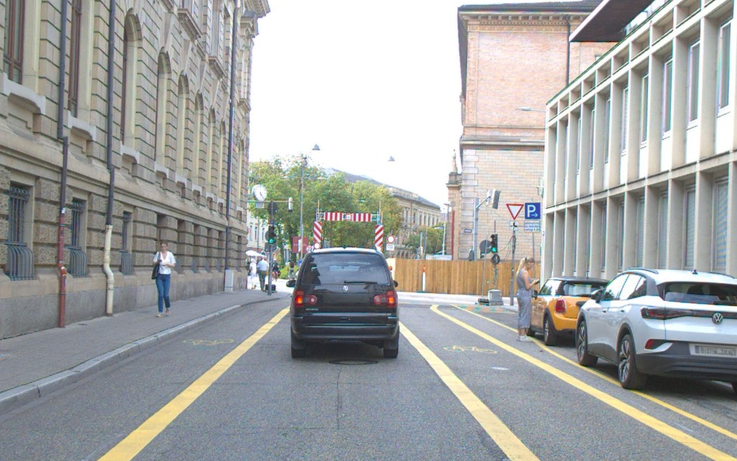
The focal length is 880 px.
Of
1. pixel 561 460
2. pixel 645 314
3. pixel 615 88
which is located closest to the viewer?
pixel 561 460

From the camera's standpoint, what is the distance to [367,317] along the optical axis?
13517 mm

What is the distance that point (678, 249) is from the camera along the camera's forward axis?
80.2 ft

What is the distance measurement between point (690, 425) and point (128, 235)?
1752cm

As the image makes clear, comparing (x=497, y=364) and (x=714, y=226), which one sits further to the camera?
(x=714, y=226)

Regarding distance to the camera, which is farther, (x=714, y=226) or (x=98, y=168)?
(x=714, y=226)

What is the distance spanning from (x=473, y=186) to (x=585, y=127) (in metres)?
25.5

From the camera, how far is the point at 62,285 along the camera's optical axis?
17056 millimetres

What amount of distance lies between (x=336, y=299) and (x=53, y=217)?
649 cm

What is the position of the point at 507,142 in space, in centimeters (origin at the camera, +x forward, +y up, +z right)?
(5966, 562, 928)

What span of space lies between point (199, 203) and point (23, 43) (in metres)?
18.5

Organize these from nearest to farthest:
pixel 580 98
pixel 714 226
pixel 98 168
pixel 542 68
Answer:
1. pixel 98 168
2. pixel 714 226
3. pixel 580 98
4. pixel 542 68

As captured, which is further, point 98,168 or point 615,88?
point 615,88

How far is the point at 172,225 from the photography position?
2853 cm

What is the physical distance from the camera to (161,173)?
26.9m

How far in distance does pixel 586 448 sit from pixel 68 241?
41.9 feet

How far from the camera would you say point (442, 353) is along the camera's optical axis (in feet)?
50.8

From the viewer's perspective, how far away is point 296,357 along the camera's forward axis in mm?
14041

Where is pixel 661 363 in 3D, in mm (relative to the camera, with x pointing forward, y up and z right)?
(11602, -1648, 3803)

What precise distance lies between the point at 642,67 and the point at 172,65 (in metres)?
14.9

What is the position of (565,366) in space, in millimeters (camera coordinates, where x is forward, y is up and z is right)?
(14540, -2125, 3222)

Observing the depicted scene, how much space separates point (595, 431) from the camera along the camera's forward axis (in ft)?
28.4

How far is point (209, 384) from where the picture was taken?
11177 mm
